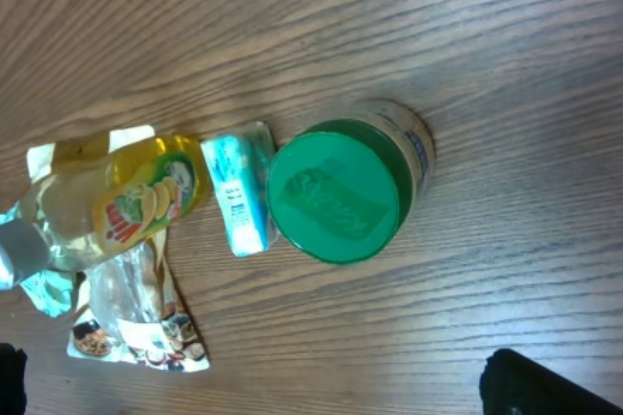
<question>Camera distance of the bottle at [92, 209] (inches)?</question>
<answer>Looks like 10.0 in.</answer>
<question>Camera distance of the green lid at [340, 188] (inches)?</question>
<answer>Looks like 8.1 in.</answer>
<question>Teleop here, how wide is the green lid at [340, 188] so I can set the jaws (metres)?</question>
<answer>That'd be about 0.068 m.</answer>
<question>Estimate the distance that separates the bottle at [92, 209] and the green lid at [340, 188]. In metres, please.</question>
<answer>That's roughly 0.139 m.</answer>
